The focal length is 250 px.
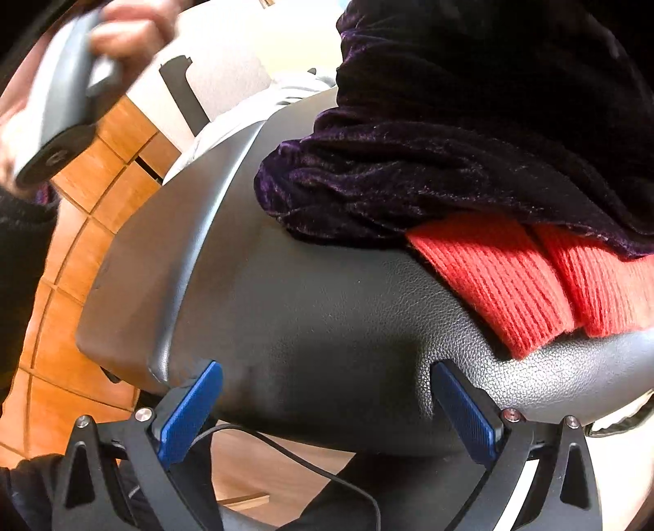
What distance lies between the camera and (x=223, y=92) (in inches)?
29.46

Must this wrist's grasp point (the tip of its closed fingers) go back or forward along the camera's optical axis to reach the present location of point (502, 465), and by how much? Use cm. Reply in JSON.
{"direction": "back", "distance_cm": 8.8}

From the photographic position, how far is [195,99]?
2.511 ft

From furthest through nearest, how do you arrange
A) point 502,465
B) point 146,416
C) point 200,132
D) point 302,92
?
1. point 200,132
2. point 302,92
3. point 146,416
4. point 502,465

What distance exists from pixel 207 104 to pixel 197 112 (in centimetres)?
7.1

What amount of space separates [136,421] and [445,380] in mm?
125

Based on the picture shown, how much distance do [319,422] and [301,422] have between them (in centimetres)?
1.3

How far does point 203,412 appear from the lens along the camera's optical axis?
0.090m

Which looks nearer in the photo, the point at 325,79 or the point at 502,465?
the point at 502,465

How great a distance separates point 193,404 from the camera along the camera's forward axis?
0.082 meters

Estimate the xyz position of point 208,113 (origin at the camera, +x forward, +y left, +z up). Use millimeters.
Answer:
(827, 513, 761)

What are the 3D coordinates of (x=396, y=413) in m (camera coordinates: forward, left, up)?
(0.121, -0.039, -0.070)

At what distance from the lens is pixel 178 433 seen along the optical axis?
0.216ft

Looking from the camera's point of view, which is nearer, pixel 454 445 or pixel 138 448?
pixel 138 448

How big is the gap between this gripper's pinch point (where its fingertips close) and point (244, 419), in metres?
0.094

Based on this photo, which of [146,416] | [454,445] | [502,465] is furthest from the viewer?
[454,445]

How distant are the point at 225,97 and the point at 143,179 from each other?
0.753 meters

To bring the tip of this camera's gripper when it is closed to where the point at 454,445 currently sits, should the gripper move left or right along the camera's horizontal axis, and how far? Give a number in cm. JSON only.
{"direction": "right", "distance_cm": 6.8}

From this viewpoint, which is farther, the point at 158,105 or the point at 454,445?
the point at 158,105

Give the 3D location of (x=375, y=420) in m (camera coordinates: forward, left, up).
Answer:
(0.125, -0.028, -0.075)

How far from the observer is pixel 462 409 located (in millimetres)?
79

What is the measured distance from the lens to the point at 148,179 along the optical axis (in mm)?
1137

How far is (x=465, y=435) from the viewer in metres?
0.073

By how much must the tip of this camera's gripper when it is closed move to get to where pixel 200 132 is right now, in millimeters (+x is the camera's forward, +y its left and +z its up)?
(771, 578, 749)

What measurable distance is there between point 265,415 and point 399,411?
0.091m

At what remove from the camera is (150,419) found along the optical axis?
0.062m

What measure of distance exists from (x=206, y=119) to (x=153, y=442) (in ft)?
4.017
